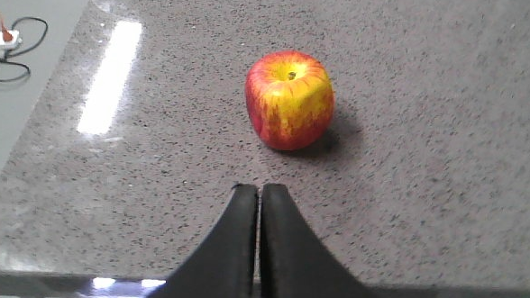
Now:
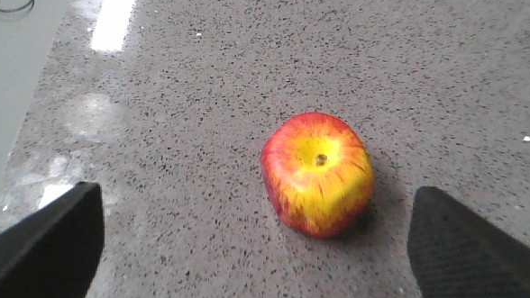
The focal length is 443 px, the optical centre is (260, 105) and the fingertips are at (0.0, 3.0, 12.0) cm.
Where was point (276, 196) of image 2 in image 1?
[257, 105]
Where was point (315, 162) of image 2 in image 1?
[287, 77]
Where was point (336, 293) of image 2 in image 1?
[307, 191]
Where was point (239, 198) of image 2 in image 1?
[227, 132]
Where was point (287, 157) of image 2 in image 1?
[265, 74]
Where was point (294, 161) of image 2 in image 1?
[270, 77]
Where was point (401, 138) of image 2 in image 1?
[358, 91]
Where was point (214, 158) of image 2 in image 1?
[206, 106]
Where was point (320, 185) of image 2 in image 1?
[290, 88]
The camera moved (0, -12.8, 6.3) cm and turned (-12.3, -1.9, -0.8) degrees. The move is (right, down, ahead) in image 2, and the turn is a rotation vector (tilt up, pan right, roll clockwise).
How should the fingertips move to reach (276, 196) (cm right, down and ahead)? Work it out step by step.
Same point in image 1: (257, 105)
Lens distortion: small
Without the rotation = (257, 105) rotated by (12.3, 1.9, 0.8) degrees = (273, 8)
Parallax in y = 8 − 196 = -188 px
Pixels from centre = 8 − 105 = -97 px
Depth = (focal length × move down − pixels from centre × move ahead) ÷ parallax = (443 × (-12.8) − (-97) × 6.3) ÷ (-188) = (-5670.4 − (-611.1)) ÷ (-188) = -5059.3 ÷ (-188) = 26.9 cm
Right of the camera = (x − centre x) × depth ÷ focal length = (276 − 260) × 26.9 ÷ 443 = 1.0 cm
Down from the camera = (y − centre y) × depth ÷ focal length = (196 − 105) × 26.9 ÷ 443 = 5.5 cm
From the fingertips = (right, down, depth) − fingertips = (1.0, 5.5, 26.9) − (0.0, 3.0, 12.0) = (1.0, 2.5, 14.9) cm
Between the fingers? no
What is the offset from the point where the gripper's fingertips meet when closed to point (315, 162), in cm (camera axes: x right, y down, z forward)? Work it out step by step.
Same point in image 1: (287, 77)
Lens distortion: small
Without the rotation = (287, 77) rotated by (12.3, 1.9, 0.8) degrees = (304, -21)
Parallax in y = -21 − 162 = -183 px
Pixels from centre = -21 − 105 = -126 px
Depth = (focal length × move down − pixels from centre × move ahead) ÷ parallax = (443 × (-12.8) − (-126) × 6.3) ÷ (-183) = (-5670.4 − (-793.8)) ÷ (-183) = -4876.6 ÷ (-183) = 26.6 cm
Right of the camera = (x − centre x) × depth ÷ focal length = (315 − 260) × 26.6 ÷ 443 = 3.3 cm
Down from the camera = (y − centre y) × depth ÷ focal length = (162 − 105) × 26.6 ÷ 443 = 3.4 cm
From the fingertips = (right, down, depth) − fingertips = (3.3, 3.4, 26.6) − (0.0, 3.0, 12.0) = (3.3, 0.4, 14.6) cm
Between the fingers? no
